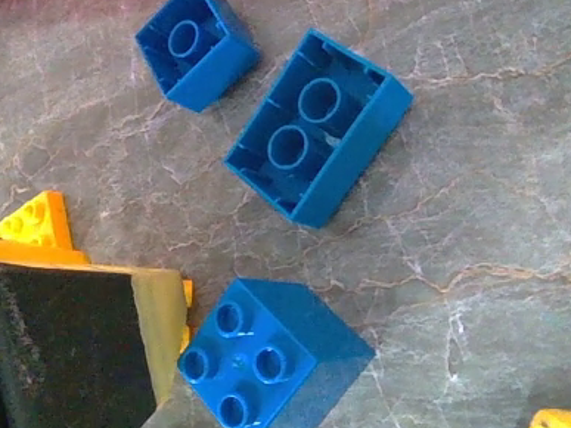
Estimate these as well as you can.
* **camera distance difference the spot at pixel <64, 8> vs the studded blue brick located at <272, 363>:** 127 mm
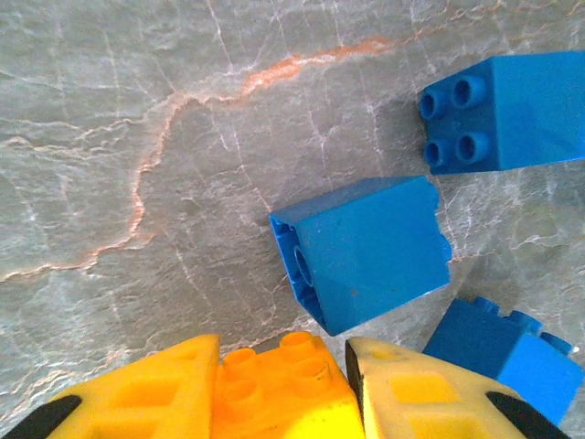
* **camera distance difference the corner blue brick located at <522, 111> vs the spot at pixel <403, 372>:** 31 mm
